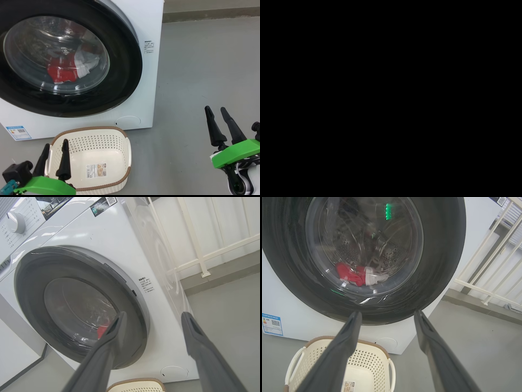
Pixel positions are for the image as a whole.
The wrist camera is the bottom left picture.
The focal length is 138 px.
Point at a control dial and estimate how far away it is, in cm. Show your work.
Pixel: (16, 222)
Edges: (16, 212), (16, 233)
Size in the image = 233 - 212 = 21 px
Actual size ≈ 5.3 cm
Distance from the camera = focal length * actual size / size in the image = 138 * 5.3 / 21 = 34.8 cm
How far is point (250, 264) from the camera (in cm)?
106.1
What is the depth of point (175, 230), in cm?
120.5
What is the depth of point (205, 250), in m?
1.244
